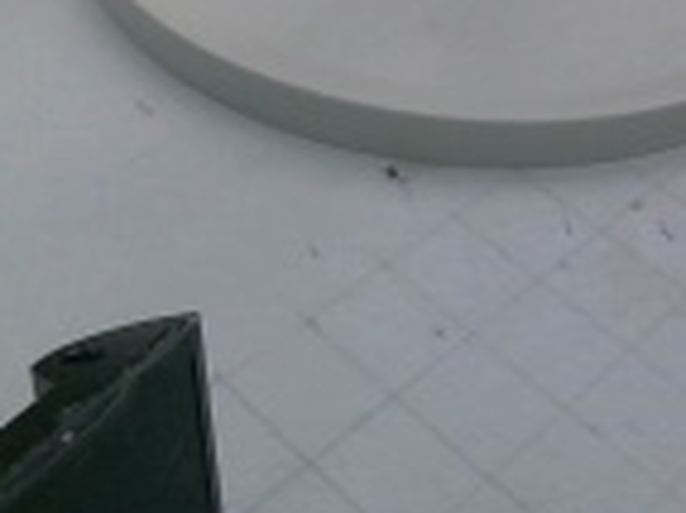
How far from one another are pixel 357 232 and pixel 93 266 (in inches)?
1.96

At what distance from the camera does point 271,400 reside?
0.189 meters

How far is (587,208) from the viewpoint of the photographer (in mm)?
216

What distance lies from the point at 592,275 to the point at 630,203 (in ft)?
0.075

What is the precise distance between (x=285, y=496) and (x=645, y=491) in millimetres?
60

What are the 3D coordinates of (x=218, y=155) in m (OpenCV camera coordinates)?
(-0.025, -0.021, 0.231)

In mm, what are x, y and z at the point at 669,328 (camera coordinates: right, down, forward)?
(63, 14, 194)

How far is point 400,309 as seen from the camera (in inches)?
7.91

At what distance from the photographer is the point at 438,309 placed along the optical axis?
7.89 inches

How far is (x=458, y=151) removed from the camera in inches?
8.80

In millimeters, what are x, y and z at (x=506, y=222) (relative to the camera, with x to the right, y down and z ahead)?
(34, -7, 214)

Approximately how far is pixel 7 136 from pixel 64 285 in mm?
45

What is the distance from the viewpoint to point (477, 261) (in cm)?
20.8

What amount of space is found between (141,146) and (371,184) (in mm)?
49

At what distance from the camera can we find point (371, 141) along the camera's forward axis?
0.227 m

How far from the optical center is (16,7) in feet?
0.879

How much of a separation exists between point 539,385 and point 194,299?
67 millimetres

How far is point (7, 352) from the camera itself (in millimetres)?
199
